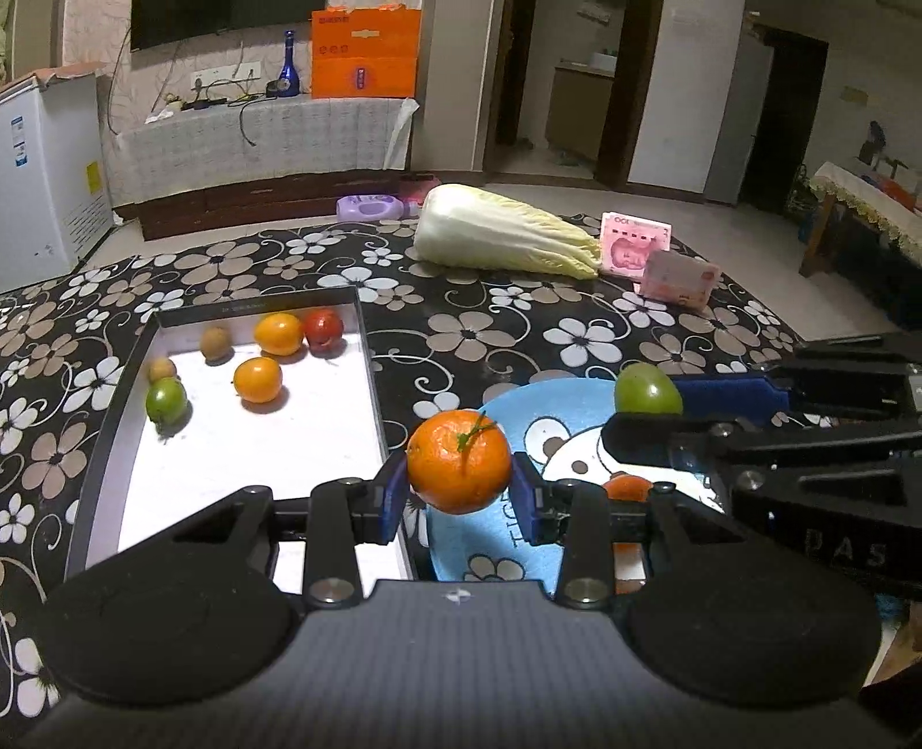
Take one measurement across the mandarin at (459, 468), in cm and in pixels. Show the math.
Actual span ≈ 3.8 cm
Endpoints: (448, 410), (469, 513)
Span in the image = √((469 - 448)² + (513 - 410)²) = 105 px
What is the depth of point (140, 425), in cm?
23.6
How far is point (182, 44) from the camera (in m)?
1.23
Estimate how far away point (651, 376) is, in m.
0.15
